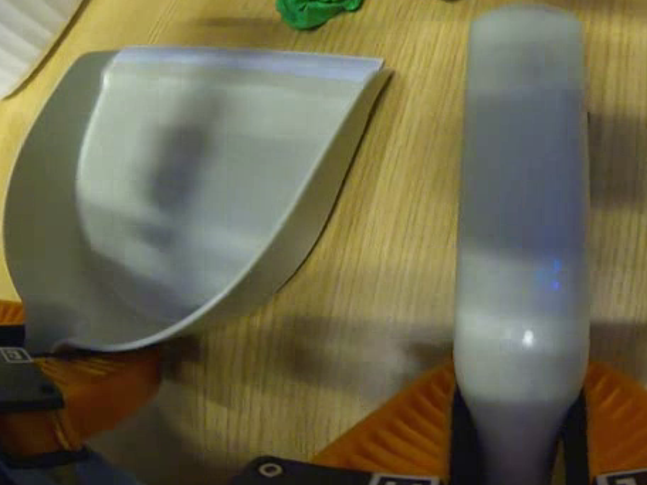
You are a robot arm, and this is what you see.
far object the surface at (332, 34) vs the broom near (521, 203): the surface at (332, 34)
